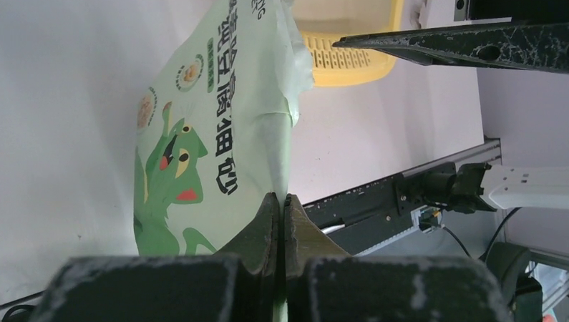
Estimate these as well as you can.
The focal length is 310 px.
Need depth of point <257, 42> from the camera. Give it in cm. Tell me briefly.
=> Looks like 16 centimeters.
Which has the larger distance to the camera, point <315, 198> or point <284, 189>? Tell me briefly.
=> Point <315, 198>.
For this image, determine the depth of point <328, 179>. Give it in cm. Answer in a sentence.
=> I'd say 54 centimeters.
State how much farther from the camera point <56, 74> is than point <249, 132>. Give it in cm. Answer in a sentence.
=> The gap is 20 centimeters.
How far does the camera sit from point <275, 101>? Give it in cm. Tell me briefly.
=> Estimated at 14 centimeters.
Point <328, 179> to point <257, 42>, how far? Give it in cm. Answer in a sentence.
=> That's roughly 41 centimeters.
